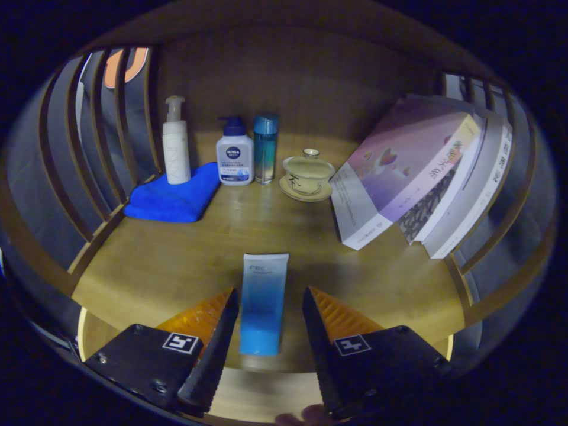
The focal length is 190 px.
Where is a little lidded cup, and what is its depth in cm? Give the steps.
Location: (307, 173)
Opposite edges: (284, 170), (329, 179)
Size in pixels = √((329 - 284)² + (179 - 170)²) = 46 px
Real size ≈ 6.6 cm
Depth = focal length · real size / size in pixels = 190 · 6.6 / 46 = 27.3 cm
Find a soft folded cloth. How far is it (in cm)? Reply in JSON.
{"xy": [176, 199], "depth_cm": 24.7}
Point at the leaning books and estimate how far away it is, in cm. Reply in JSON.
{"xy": [425, 171], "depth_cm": 13.4}
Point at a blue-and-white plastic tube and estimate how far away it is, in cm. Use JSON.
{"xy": [262, 303], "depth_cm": 14.4}
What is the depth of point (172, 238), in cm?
22.1
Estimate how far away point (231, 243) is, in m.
0.223
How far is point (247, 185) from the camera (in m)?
0.331
